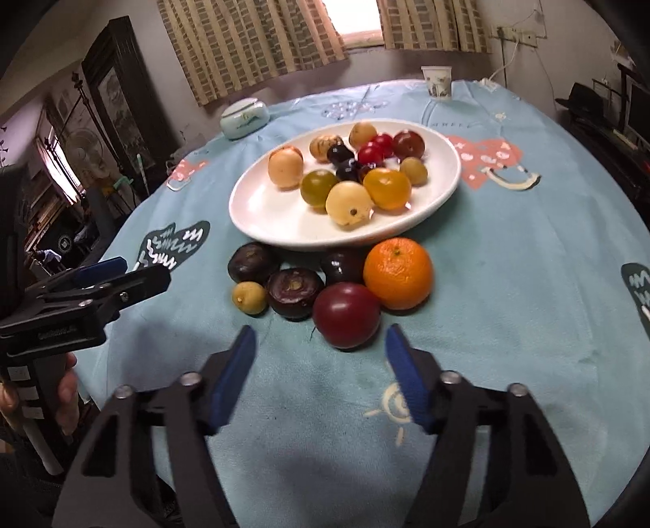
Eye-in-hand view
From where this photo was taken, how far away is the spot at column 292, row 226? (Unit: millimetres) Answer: Approximately 243 mm
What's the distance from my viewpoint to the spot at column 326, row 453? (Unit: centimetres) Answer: Approximately 11.0 cm
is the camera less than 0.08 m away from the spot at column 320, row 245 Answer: No
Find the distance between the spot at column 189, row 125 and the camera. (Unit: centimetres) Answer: Approximately 132.6 cm
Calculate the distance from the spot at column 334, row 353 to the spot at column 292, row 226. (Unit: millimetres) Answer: Approximately 135 mm
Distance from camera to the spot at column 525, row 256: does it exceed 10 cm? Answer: Yes
